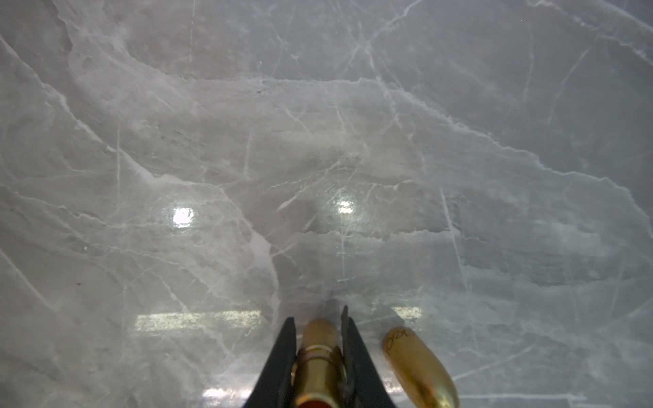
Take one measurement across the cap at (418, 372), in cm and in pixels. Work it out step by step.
Real size ≈ 1.9 cm
Opposite edges: (400, 384), (439, 360)
Size in the image = √((439 - 400)² + (384 - 360)²) = 46 px
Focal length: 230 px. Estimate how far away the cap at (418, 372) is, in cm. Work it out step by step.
Distance from the camera = focal length × real size / size in the image = 230 × 1.9 / 46 = 9.5 cm
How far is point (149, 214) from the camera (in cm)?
12.0
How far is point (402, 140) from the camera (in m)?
0.12
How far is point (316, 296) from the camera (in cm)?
11.7
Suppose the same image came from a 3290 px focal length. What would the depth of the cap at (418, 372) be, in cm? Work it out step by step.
Distance from the camera = focal length × real size / size in the image = 3290 × 1.9 / 46 = 135.9 cm
